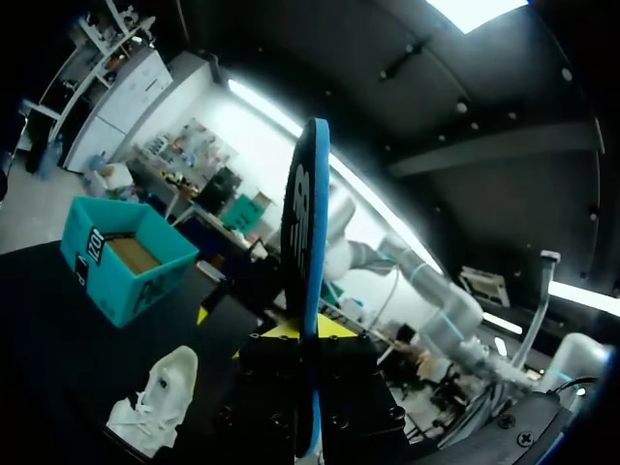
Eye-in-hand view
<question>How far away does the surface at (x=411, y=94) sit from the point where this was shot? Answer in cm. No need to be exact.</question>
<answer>176cm</answer>
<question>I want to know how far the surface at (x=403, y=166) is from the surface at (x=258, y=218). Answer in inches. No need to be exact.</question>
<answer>89in</answer>
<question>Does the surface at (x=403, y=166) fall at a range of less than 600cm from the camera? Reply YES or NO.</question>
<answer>YES</answer>
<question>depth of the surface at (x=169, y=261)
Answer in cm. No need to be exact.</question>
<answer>63cm</answer>
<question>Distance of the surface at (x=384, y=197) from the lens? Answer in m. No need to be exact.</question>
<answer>3.17m</answer>
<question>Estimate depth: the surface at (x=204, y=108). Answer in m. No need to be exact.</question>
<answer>2.75m</answer>
